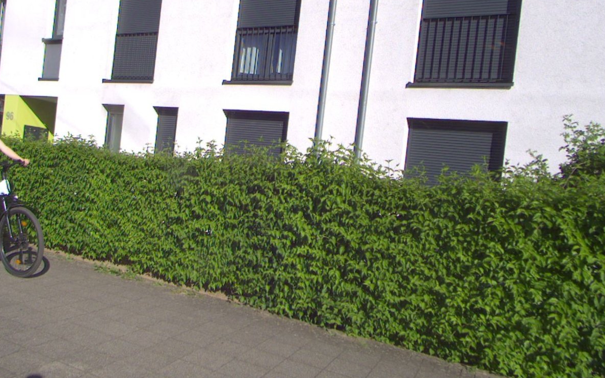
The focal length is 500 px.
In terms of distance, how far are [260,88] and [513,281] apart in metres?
6.12

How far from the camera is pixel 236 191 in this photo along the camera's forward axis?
17.3 ft

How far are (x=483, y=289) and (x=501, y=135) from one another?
402 centimetres

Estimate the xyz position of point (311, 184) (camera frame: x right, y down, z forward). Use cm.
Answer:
(8, -4, 503)

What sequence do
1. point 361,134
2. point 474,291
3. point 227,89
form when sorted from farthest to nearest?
1. point 227,89
2. point 361,134
3. point 474,291

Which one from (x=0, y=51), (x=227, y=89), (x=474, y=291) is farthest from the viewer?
(x=0, y=51)

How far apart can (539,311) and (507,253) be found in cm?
47

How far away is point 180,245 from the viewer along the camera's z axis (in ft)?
18.9

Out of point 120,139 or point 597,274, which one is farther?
point 120,139

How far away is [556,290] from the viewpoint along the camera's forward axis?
13.8ft

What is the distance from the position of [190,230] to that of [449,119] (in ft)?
14.6

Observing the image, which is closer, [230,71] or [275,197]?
[275,197]

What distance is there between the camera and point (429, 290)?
453cm

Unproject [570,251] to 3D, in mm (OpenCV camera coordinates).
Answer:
(2056, 466, 4210)

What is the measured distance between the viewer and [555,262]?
420 centimetres

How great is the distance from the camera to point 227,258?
548cm

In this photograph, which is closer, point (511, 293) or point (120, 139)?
point (511, 293)

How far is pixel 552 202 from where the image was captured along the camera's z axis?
4.16m

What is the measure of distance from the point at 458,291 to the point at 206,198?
268cm

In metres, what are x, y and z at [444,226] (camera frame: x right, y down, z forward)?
(1.18, 0.31, 4.46)

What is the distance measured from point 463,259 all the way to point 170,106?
7342 millimetres

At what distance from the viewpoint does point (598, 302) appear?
13.5 feet

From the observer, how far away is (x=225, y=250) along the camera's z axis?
550cm
